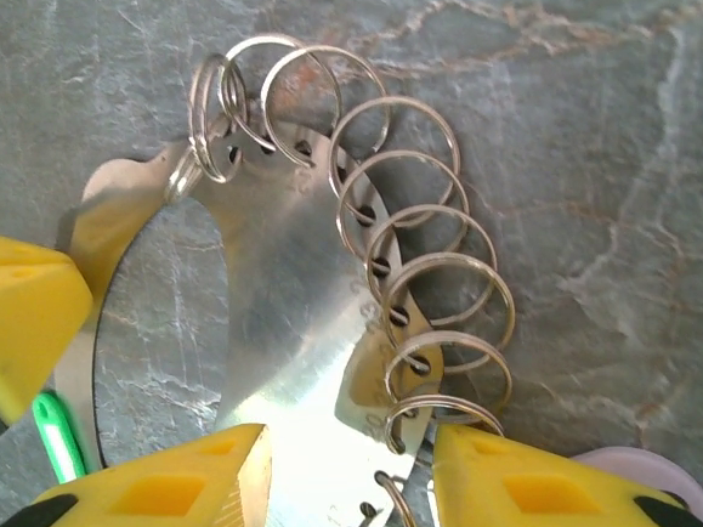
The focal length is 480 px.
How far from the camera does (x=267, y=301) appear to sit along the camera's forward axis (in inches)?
4.34

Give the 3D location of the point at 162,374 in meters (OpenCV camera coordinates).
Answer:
(-0.055, 0.032, 0.136)

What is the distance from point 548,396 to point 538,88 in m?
0.052

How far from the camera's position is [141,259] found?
5.09 inches

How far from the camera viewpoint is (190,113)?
10.9cm

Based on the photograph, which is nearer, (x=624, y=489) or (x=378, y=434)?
(x=624, y=489)

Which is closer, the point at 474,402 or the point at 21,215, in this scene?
the point at 474,402

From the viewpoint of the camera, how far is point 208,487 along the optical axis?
6.7 cm

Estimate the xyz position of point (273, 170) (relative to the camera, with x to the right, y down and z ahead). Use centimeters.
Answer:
(-1.7, -2.0, 10.1)

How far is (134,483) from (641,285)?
82mm

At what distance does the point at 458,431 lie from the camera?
0.274ft

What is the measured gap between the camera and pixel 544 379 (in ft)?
0.272

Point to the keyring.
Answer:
[287, 307]

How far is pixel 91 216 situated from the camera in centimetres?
13.6

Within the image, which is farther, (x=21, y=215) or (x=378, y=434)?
(x=21, y=215)

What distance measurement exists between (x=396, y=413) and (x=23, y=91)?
14.0cm

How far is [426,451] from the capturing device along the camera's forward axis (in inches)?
3.85

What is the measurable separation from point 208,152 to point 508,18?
0.069 meters
